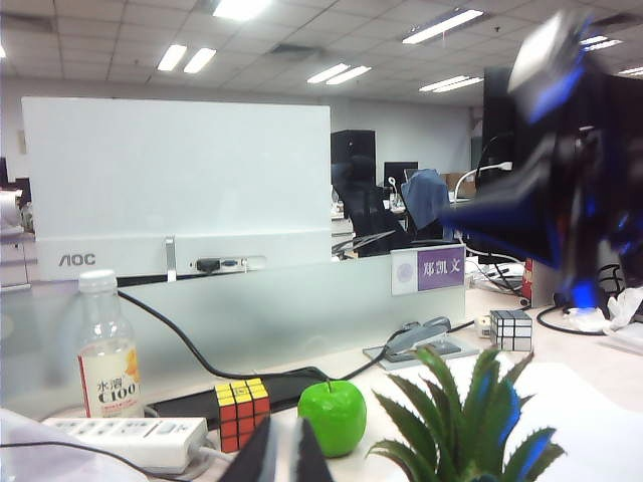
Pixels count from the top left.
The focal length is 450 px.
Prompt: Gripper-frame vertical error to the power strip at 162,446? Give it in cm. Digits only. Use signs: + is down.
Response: +32.5

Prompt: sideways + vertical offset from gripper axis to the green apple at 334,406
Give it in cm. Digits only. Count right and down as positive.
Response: [+1.1, +31.2]

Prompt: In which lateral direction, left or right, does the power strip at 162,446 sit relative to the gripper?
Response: left

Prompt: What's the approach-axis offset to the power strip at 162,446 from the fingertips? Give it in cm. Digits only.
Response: 23.9

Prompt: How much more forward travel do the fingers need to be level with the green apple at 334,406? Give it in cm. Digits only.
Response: 27.9

